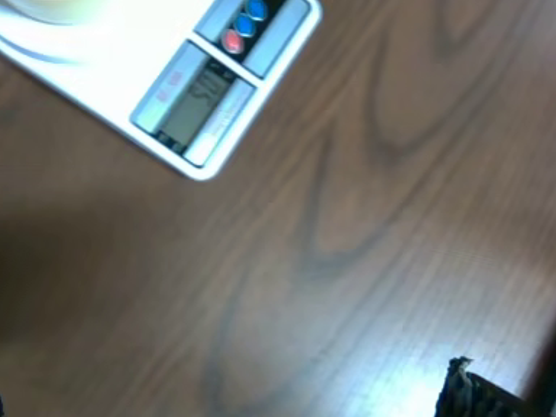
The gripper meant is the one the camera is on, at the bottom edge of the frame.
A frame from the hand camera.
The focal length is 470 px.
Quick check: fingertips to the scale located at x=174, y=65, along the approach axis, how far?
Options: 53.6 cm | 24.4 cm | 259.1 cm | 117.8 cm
24.4 cm

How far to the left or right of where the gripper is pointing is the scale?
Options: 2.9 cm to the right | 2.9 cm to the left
2.9 cm to the left

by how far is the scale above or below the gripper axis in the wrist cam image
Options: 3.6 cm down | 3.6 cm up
3.6 cm up

